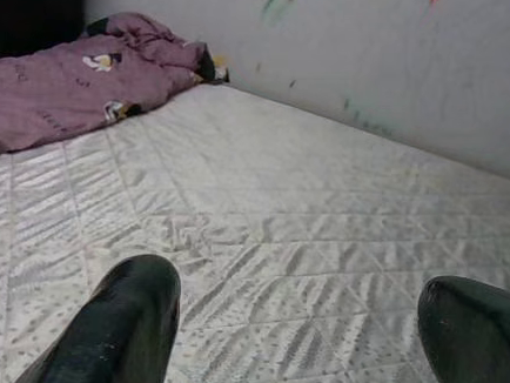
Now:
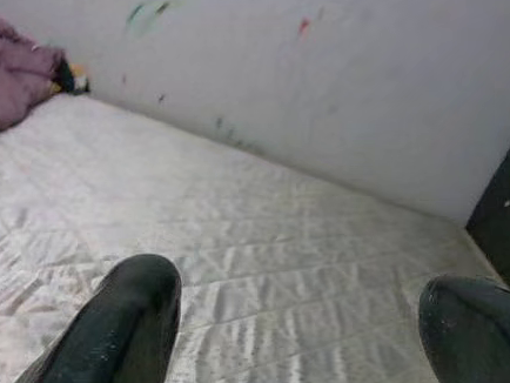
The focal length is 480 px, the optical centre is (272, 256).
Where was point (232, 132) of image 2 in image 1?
[358, 113]
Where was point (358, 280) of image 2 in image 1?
[462, 256]
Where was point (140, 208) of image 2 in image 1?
[245, 176]
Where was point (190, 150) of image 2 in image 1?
[312, 131]
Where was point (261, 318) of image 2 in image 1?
[334, 278]
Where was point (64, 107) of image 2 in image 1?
[201, 94]
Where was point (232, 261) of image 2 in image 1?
[321, 226]
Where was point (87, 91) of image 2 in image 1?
[227, 81]
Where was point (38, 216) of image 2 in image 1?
[152, 178]
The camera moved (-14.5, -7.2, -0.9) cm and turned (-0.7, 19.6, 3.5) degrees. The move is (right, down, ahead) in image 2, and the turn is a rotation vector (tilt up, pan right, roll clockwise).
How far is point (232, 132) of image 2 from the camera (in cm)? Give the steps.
Match in image 1: (358, 113)
Lens distortion: small
Without the rotation = (358, 113) rotated by (0.7, -19.6, -3.5) degrees = (183, 106)
Parallax in x = 183 − 232 = -49 px
Pixels from centre = 183 − 272 = -89 px
Depth = (focal length × move right − pixels from centre × move ahead) ÷ parallax = (480 × (-14.5) − (-89) × (-0.9)) ÷ (-49) = (-6960 − 80.1) ÷ (-49) = -7040.1 ÷ (-49) = 143.7 cm
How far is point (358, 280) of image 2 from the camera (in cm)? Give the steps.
Match in image 1: (462, 256)
Lens distortion: small
Without the rotation = (462, 256) rotated by (0.7, -19.6, -3.5) degrees = (288, 244)
Parallax in x = 288 − 358 = -70 px
Pixels from centre = 288 − 272 = 16 px
Depth = (focal length × move right − pixels from centre × move ahead) ÷ parallax = (480 × (-14.5) − 16 × (-0.9)) ÷ (-70) = (-6960 − (-14.4)) ÷ (-70) = -6945.6 ÷ (-70) = 99.2 cm
